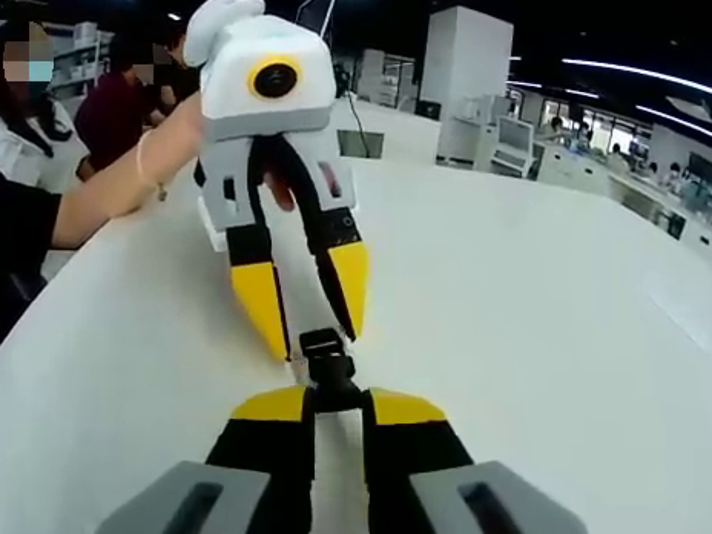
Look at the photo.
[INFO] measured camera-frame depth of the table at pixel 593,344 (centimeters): 18.3
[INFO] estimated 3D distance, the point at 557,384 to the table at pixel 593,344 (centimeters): 6.3
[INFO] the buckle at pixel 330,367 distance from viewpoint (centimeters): 13.7
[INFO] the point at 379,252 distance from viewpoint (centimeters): 27.0
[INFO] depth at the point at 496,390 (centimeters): 15.0
